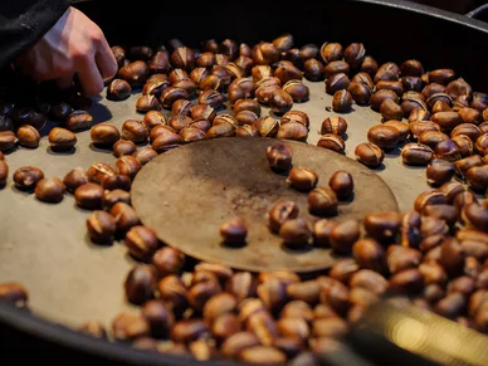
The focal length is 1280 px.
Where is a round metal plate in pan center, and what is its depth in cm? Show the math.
Pixel: (245, 195)
Edges: (132, 198), (396, 205)
Size in pixels = √((396 − 132)² + (205 − 198)²) = 264 px
Physical size ≈ 27.1 cm
Depth = focal length × physical size ÷ size in pixels = 1280 × 27.1 ÷ 264 = 131.4 cm
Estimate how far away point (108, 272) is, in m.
1.216
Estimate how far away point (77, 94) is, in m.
1.487
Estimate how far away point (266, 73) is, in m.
1.562
